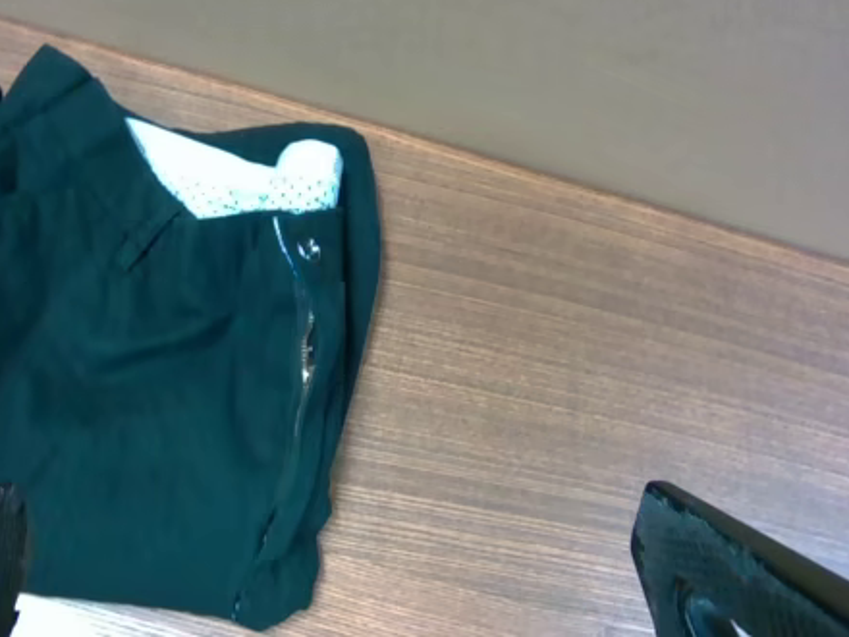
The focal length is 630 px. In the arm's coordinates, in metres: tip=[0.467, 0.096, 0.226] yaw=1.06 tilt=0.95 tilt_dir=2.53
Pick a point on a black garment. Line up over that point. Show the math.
Black garment: pixel (51, 344)
Where the gripper would land: (264, 585)
Offset right in the picture ≈ -0.115 m
Offset up in the picture ≈ 0.110 m
Picture right, in the arm's axes = (cos(yaw), sin(yaw)) = (cos(1.06), sin(1.06)) = (0.489, 0.872)
Picture up, in the arm's axes = (-sin(yaw), cos(yaw)) = (-0.872, 0.489)
Move = offset right · picture right + offset up · picture up = -0.115 · (0.489, 0.872) + 0.110 · (-0.872, 0.489) = (-0.152, -0.046) m
Goal = tip + move = (0.467, 0.096) + (-0.152, -0.046) = (0.315, 0.050) m
Length of the move = √((-0.152)² + (-0.046)²) = 0.159 m
Lined up to begin with (within 0.02 m)? 0.159 ≥ 0.02, so no
